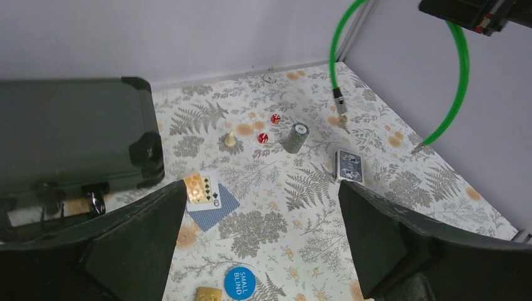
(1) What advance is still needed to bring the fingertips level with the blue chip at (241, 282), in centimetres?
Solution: The blue chip at (241, 282) is 3.7 centimetres ahead.
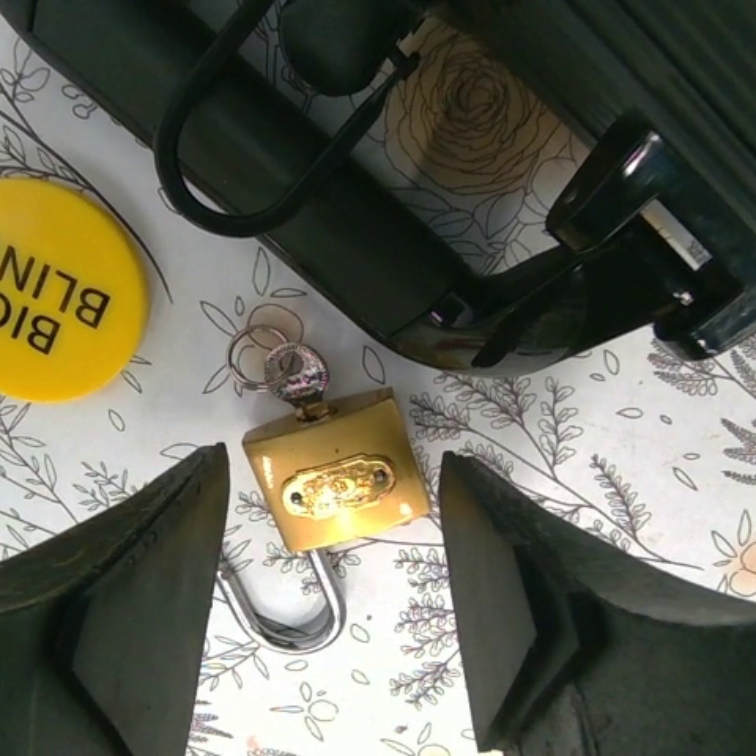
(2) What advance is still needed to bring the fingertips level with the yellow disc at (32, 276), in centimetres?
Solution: The yellow disc at (32, 276) is 3.0 centimetres ahead.
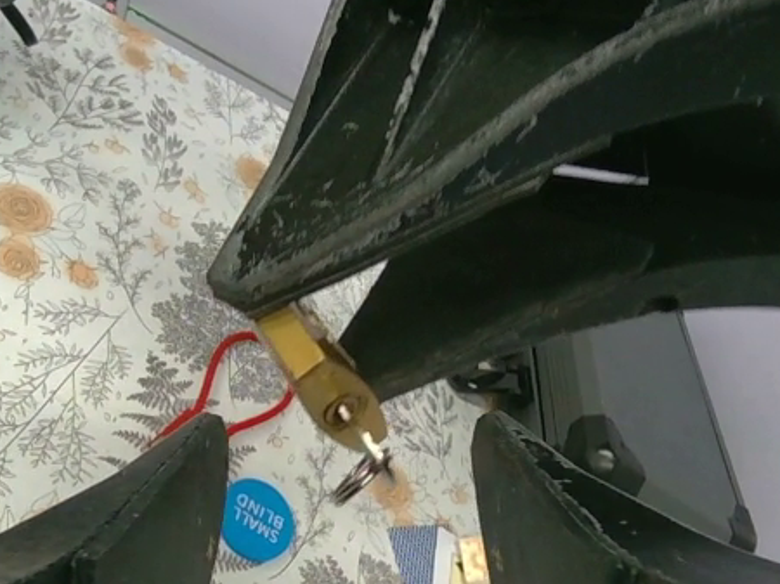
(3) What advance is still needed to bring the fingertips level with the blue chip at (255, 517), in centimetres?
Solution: The blue chip at (255, 517) is 11.8 centimetres ahead.
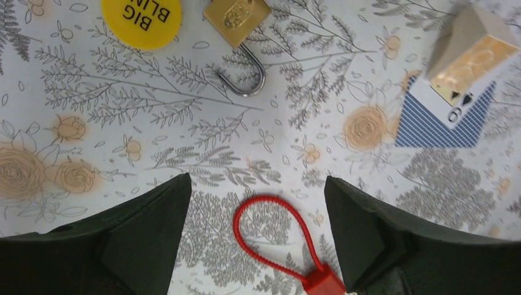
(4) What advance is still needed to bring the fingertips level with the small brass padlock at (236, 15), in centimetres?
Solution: The small brass padlock at (236, 15) is 10.2 centimetres ahead.
